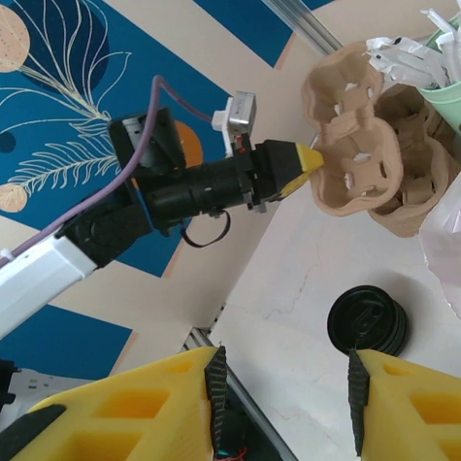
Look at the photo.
How far left or right of the fingertips is the black lid? right by 4.0 inches
